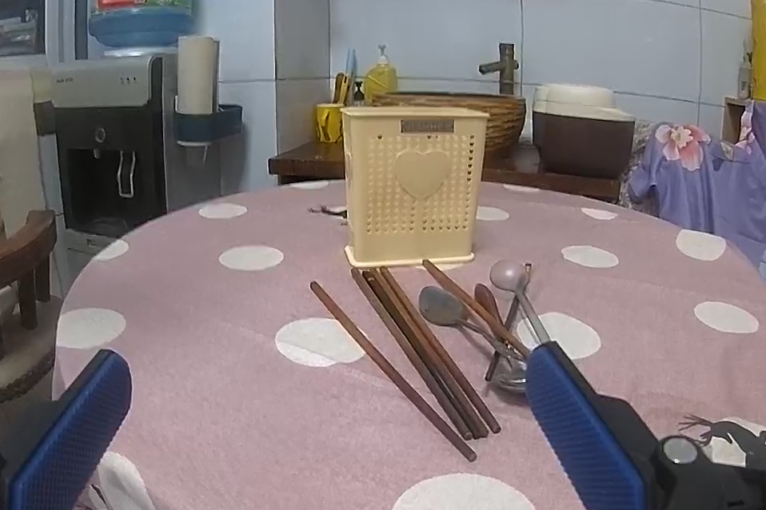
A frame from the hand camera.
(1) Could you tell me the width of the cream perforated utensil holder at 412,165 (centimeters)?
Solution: 13.7 cm
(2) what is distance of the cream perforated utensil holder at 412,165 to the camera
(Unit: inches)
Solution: 18.5 in
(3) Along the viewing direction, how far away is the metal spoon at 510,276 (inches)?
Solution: 16.2 in
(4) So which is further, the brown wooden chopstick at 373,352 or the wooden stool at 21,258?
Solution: The wooden stool
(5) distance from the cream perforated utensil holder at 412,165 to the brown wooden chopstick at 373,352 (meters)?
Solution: 0.201 m
